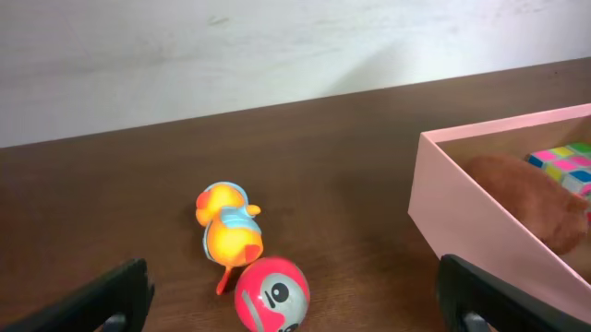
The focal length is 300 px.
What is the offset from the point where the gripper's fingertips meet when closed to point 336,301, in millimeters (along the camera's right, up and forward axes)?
(36, -81, 159)

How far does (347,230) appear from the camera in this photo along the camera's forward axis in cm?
31.8

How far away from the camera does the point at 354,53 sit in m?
0.574

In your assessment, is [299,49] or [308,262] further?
[299,49]

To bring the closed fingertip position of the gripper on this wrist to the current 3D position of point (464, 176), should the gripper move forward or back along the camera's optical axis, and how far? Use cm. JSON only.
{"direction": "forward", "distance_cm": 12.4}

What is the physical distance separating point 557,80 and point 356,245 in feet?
1.825

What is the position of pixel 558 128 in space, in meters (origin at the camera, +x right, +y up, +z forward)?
(0.258, 0.037, 0.292)

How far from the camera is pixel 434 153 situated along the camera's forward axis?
0.840 ft

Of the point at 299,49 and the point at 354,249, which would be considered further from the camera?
the point at 299,49

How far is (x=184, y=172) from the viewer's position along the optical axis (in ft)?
1.445

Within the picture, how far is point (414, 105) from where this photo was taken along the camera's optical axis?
21.17 inches

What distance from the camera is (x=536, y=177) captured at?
0.238 meters

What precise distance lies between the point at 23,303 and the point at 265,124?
15.19 inches

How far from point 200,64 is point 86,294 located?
541 mm

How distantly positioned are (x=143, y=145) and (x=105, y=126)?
131 mm

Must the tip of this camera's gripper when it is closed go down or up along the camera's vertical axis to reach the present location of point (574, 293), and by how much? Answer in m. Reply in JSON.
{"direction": "down", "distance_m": 0.029}

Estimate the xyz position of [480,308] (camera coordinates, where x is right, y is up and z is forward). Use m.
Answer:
(0.046, -0.035, 0.074)

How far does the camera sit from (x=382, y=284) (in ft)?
0.862

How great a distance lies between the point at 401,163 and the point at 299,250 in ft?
0.627

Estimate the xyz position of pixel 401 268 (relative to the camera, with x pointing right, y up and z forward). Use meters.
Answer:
(0.096, -0.094, 0.273)

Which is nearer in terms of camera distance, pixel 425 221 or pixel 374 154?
pixel 425 221

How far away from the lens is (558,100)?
0.492 meters

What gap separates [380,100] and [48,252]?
54.6cm

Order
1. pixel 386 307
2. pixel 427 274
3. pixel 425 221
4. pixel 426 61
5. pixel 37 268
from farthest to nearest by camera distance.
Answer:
pixel 426 61 → pixel 37 268 → pixel 425 221 → pixel 427 274 → pixel 386 307

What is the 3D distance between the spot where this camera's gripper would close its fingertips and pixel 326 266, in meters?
0.200

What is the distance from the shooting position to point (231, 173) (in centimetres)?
42.7

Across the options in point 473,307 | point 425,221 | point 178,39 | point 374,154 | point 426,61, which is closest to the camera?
point 473,307
